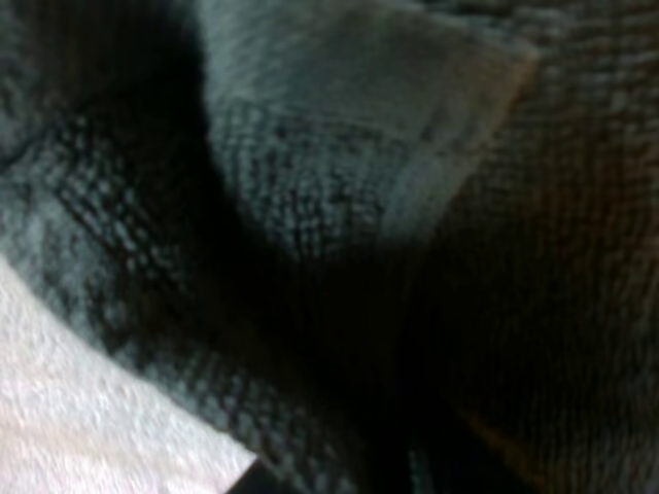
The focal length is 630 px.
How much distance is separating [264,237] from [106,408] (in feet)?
0.450

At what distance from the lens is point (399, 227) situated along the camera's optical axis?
0.429 feet

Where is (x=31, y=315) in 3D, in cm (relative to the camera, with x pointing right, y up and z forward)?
(-11.5, -2.2, 23.9)

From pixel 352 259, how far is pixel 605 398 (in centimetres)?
6.0

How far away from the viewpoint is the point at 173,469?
0.232 meters

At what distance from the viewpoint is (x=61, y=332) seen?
0.767 ft

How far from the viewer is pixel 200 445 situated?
0.221 metres

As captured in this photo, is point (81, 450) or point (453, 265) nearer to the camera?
point (453, 265)

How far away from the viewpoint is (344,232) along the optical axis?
0.434 ft

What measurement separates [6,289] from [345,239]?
0.167 m

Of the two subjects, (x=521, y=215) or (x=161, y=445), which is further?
(x=161, y=445)

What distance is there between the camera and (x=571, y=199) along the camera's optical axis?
4.90 inches

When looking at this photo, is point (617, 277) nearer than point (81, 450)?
Yes

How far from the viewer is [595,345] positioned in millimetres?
130

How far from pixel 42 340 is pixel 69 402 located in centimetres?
2.7

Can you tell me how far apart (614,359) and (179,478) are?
165mm

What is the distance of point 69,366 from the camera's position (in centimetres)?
23.9

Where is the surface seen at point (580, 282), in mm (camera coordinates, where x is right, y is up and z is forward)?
(49, -5, 128)

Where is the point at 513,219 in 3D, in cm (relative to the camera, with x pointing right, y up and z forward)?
(3.6, 0.8, 12.8)

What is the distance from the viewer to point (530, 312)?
0.131 metres

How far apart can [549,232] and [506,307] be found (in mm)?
18
